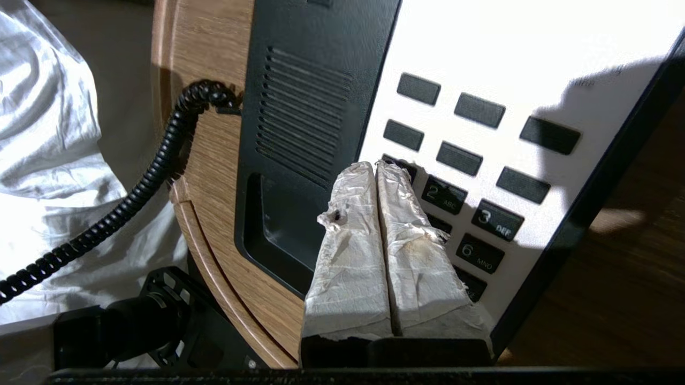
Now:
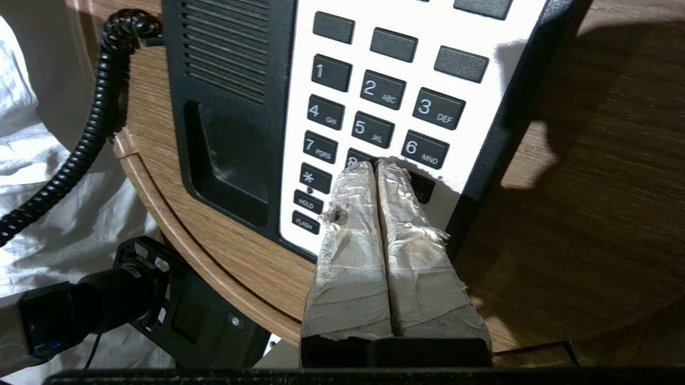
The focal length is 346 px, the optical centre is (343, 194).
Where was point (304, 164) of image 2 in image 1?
hidden
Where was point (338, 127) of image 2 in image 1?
hidden
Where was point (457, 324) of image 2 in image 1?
on the gripper
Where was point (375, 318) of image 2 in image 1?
on the gripper
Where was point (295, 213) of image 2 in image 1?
hidden
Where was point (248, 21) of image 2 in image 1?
[322, 116]
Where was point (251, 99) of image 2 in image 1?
[315, 181]
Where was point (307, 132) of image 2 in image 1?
hidden
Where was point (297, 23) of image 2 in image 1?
[369, 125]
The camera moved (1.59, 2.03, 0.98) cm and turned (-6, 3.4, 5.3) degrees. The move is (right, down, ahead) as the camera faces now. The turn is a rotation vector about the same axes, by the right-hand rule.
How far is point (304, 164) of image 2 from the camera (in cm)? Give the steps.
In image 1: hidden, so can't triangulate
Depth ≈ 15.1 cm
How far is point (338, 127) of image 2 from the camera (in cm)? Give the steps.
In image 1: hidden, so can't triangulate
Depth ≈ 13.5 cm
